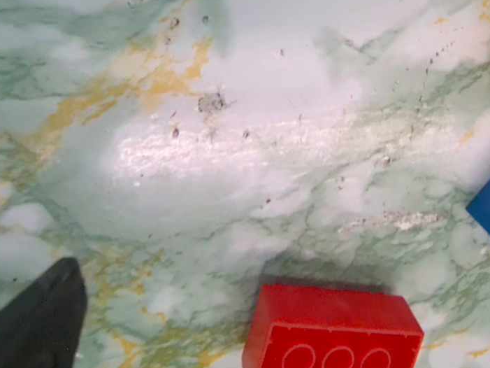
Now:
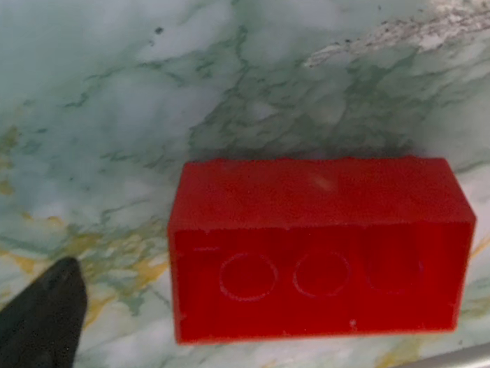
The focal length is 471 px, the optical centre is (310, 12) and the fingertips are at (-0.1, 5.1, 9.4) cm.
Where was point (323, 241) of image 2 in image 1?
[342, 341]
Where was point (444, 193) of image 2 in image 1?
[405, 316]
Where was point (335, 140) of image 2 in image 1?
[343, 278]
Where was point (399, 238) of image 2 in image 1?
[381, 342]
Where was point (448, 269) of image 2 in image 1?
[404, 365]
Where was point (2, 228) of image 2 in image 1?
[124, 318]
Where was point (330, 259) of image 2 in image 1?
[344, 353]
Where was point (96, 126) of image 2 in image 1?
[211, 253]
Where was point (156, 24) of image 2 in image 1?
[268, 197]
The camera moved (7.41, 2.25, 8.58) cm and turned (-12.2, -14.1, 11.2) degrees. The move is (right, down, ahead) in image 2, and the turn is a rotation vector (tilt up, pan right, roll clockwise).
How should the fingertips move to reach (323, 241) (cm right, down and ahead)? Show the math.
Match in image 1: (342, 341)
Lens distortion: small
Without the rotation = (342, 341) rotated by (12.2, 14.1, -11.2) degrees = (504, 202)
Parallax in x = 504 − 323 = 181 px
Pixels from centre = 504 − 310 = 194 px
Depth = (focal length × move right − pixels from centre × move ahead) ÷ parallax = (471 × 7.41 − 194 × 8.58) ÷ 181 = (3490.11 − 1664.52) ÷ 181 = 1825.59 ÷ 181 = 10.1 cm
Right of the camera ≈ 0.3 cm
Down from the camera ≈ 4.6 cm
Offset = (right, down, depth) − fingertips = (0.3, 4.6, 10.1) − (-0.1, 5.1, 9.4) = (0.4, -0.5, 0.7) cm
Between the fingers? maybe
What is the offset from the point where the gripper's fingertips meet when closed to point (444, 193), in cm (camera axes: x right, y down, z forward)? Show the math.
Match in image 1: (405, 316)
Lens distortion: small
Without the rotation = (405, 316) rotated by (12.2, 14.1, -11.2) degrees = (566, 176)
Parallax in x = 566 − 444 = 122 px
Pixels from centre = 566 − 310 = 256 px
Depth = (focal length × move right − pixels from centre × move ahead) ÷ parallax = (471 × 7.41 − 256 × 8.58) ÷ 122 = (3490.11 − 2196.48) ÷ 122 = 1293.63 ÷ 122 = 10.6 cm
Right of the camera ≈ 3.0 cm
Down from the camera ≈ 3.8 cm
Offset = (right, down, depth) − fingertips = (3.0, 3.8, 10.6) − (-0.1, 5.1, 9.4) = (3.1, -1.3, 1.2) cm
Between the fingers? no
